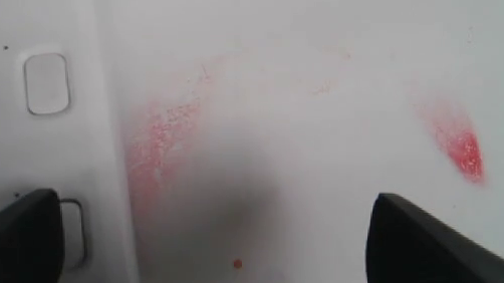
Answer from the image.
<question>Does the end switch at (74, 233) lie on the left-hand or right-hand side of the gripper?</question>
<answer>Left</answer>
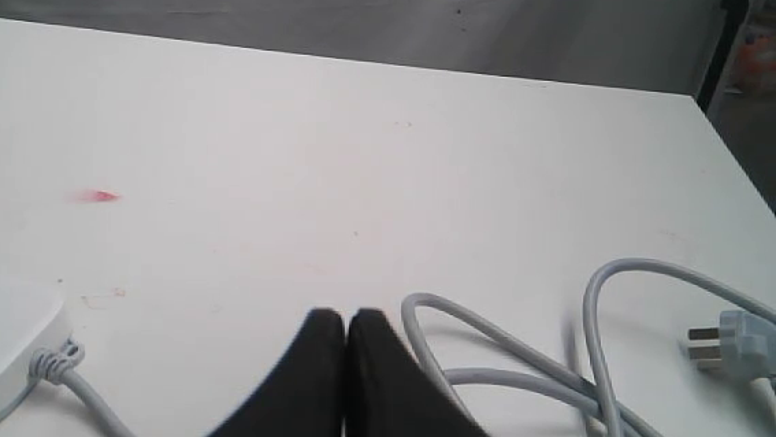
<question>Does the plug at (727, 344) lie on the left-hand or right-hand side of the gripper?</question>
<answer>Right</answer>
